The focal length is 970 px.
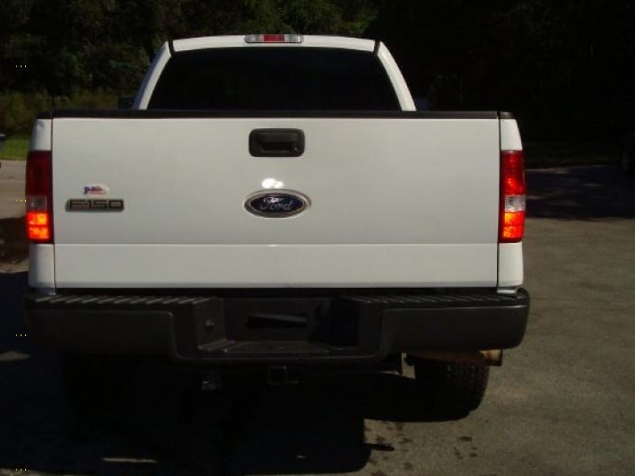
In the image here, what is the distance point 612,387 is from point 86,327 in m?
3.35

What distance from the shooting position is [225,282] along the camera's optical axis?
13.4 ft

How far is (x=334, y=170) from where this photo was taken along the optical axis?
4.07 metres

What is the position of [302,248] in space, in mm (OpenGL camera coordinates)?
(-63, -45, -4086)

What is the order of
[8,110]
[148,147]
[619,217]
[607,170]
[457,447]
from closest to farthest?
[148,147]
[457,447]
[619,217]
[607,170]
[8,110]

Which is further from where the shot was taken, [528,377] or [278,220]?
[528,377]

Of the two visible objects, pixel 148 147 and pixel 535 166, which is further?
pixel 535 166

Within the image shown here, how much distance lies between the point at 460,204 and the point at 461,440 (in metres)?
1.43

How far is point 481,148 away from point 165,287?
4.76 feet

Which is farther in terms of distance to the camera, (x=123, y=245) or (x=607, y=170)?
(x=607, y=170)

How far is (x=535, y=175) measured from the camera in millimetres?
19891

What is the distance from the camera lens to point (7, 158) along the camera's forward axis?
21045 mm

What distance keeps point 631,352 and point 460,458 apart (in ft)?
8.21

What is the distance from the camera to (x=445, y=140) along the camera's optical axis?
13.3 feet

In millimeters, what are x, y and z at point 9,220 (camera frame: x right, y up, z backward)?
(-3932, 229, -12289)

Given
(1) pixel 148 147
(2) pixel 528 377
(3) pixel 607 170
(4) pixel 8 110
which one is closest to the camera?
(1) pixel 148 147

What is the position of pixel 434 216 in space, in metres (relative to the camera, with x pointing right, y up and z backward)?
(0.49, 0.09, -4.09)

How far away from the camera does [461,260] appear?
4129 mm

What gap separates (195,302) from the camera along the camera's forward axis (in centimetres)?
399

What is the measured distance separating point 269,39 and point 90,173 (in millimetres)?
2623

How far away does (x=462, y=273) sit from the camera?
13.6ft

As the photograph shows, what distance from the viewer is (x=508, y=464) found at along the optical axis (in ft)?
15.0

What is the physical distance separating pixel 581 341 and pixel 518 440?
2256mm
